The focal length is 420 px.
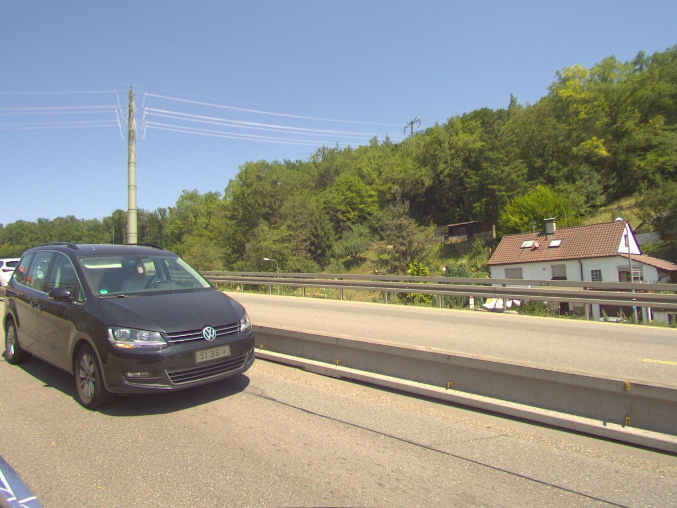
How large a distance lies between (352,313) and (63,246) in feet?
23.8

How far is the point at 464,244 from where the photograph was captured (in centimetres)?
6416

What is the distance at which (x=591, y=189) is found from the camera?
189 ft

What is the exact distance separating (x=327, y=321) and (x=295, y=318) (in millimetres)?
976

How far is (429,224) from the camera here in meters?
76.3

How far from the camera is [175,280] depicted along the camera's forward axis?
6.16 metres

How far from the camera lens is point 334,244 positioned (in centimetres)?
7841

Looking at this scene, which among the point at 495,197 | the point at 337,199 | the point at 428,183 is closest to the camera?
the point at 495,197

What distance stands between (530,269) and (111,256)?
38.8m

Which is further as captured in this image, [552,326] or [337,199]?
[337,199]

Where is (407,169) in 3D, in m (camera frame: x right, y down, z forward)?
(12.27, -14.57, 75.75)

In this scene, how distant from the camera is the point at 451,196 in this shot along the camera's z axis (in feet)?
241

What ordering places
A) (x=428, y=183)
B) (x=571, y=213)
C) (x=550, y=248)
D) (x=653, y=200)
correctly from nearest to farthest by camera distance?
(x=550, y=248) → (x=653, y=200) → (x=571, y=213) → (x=428, y=183)

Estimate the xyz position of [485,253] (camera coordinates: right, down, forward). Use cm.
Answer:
(1939, -6, 5607)

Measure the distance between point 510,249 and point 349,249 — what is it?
30667 millimetres

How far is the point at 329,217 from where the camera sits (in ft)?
245

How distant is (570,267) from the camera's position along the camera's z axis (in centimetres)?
3624

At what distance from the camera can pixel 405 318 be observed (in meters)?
10.5

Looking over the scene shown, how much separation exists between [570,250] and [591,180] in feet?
90.6

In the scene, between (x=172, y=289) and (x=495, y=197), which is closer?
(x=172, y=289)

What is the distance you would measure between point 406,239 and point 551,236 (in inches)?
527

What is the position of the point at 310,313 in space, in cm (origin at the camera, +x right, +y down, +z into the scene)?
(-79, 160, 1177)

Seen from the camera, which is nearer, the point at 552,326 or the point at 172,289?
the point at 172,289
